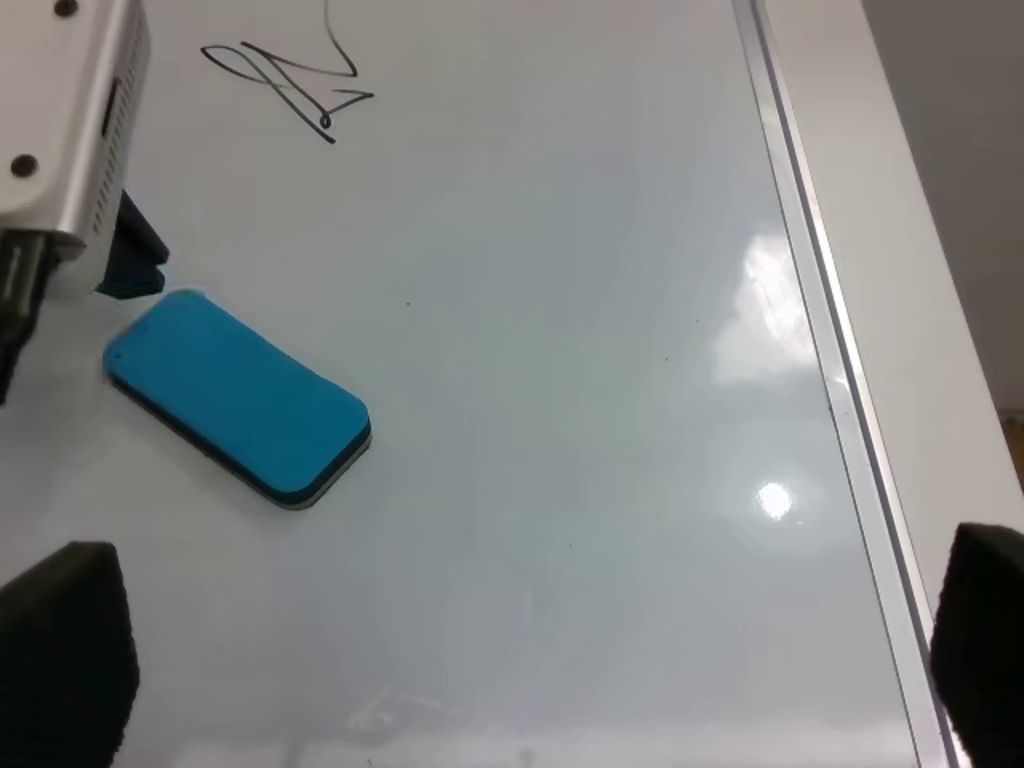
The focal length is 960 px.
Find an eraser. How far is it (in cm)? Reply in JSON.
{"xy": [237, 399], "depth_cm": 39.2}
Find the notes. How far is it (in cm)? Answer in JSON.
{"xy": [288, 82], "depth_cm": 53.3}
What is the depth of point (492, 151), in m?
0.514
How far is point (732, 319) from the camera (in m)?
0.463
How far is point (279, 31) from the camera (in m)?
0.557
